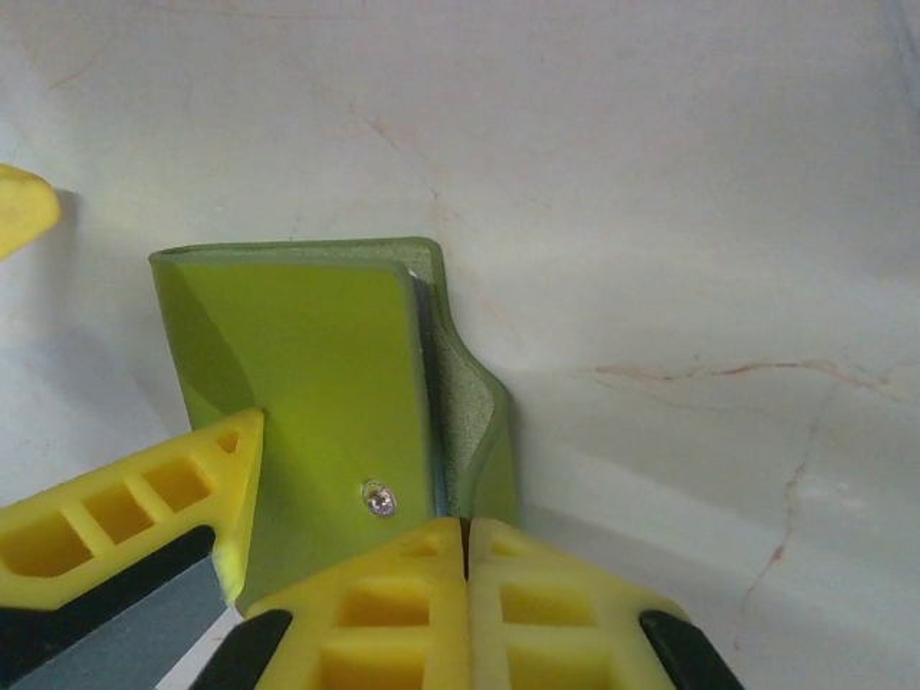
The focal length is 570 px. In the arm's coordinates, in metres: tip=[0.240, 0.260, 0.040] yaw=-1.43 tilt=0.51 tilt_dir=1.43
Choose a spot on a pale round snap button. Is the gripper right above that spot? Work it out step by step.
Pale round snap button: at (378, 498)
Where the gripper would land: (512, 489)
Gap right in the image ≈ -0.027 m
Gap up in the image ≈ -0.007 m
Image right, in the arm's axes = (cos(yaw), sin(yaw)) = (cos(-1.43), sin(-1.43)) = (0.140, -0.990)
Image up, in the arm's axes = (-sin(yaw), cos(yaw)) = (0.990, 0.140)
Move = gap right · image right + gap up · image up = -0.027 · (0.140, -0.990) + (-0.007) · (0.990, 0.140) = (-0.011, 0.026) m
Target = tip + move = (0.240, 0.260) + (-0.011, 0.026) = (0.229, 0.286) m
Length of the move = √((-0.011)² + 0.026²) = 0.028 m
Lined up (within 0.02 m)? 0.028 ≥ 0.02, so no
